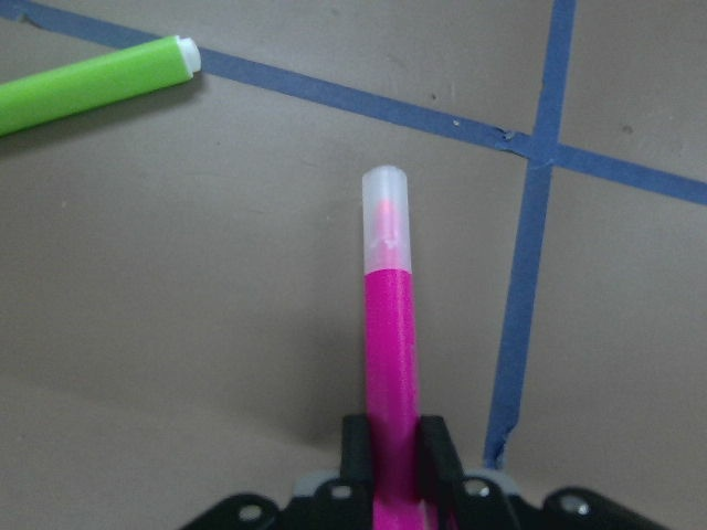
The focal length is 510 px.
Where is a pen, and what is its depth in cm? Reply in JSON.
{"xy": [391, 364], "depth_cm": 15.2}
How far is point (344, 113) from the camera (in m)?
0.20
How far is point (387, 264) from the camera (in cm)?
16.3
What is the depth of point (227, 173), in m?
0.19
